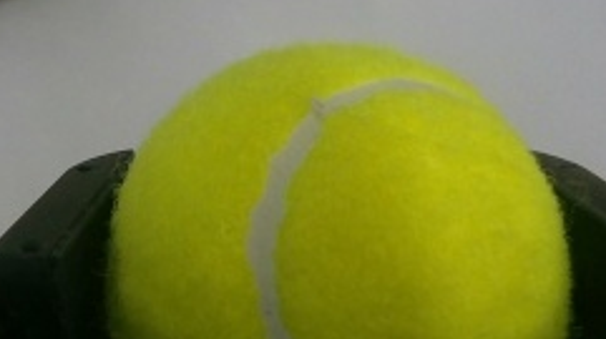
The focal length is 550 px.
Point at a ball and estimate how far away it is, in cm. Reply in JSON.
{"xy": [338, 279], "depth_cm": 6.4}
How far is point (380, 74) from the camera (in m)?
0.07
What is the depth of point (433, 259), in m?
0.06
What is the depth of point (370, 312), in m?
0.06
